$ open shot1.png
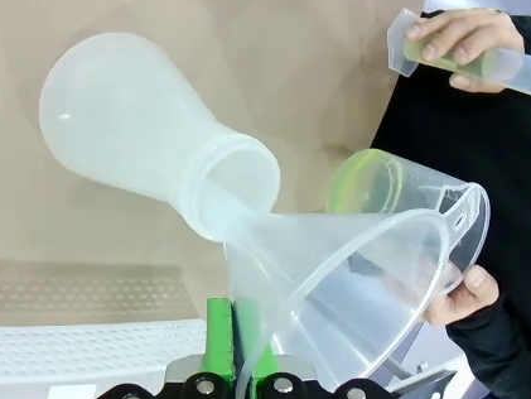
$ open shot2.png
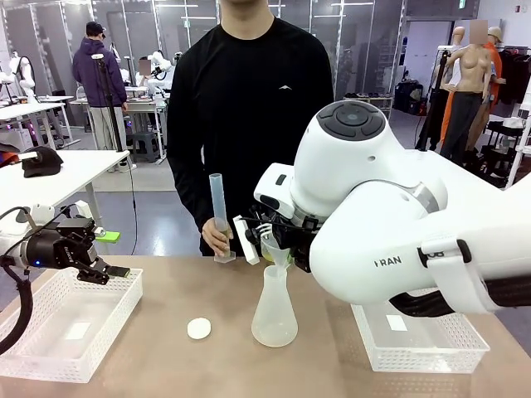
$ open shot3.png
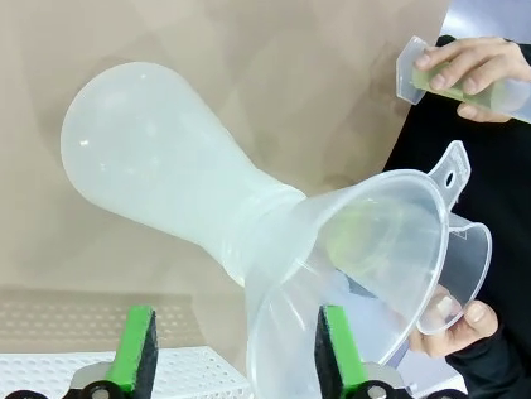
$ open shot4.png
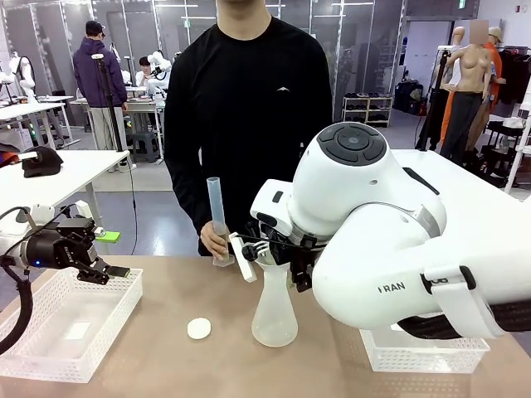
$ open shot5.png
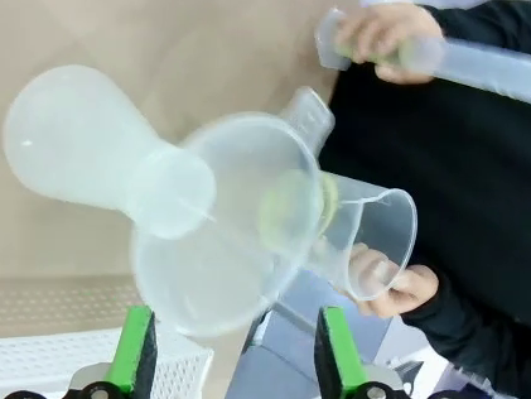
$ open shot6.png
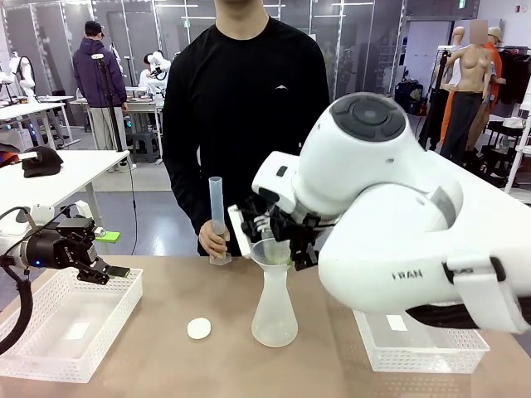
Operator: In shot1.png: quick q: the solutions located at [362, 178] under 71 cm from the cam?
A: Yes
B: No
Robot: A
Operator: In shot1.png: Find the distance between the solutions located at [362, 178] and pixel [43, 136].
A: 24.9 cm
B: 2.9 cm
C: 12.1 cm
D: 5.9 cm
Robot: A
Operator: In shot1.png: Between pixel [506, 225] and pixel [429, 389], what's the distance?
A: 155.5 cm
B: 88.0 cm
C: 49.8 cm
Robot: B
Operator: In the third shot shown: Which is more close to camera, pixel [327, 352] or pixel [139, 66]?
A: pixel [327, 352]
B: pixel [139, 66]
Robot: A
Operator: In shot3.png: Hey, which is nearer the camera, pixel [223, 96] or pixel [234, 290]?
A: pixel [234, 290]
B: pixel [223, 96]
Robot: B
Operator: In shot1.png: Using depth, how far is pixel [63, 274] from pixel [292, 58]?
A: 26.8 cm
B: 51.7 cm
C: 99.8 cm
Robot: A
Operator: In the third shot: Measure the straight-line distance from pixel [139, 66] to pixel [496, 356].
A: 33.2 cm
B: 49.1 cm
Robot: B
